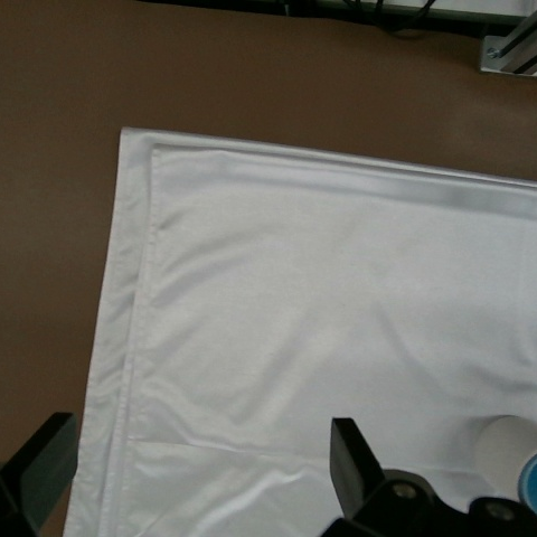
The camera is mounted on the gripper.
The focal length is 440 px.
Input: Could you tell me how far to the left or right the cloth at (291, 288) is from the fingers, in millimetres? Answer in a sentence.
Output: The side offset from the fingertips to the cloth at (291, 288) works out to 80 millimetres to the right.
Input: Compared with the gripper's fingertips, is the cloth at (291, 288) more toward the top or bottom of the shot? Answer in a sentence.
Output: The cloth at (291, 288) is nearer the top of the shot than the gripper's fingertips.
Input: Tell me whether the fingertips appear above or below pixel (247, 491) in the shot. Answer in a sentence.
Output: In the shot, the fingertips are above pixel (247, 491).
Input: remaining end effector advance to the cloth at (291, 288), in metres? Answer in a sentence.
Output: Measured along the approach axis, the fingertips are short of the cloth at (291, 288) by 0.348 metres.
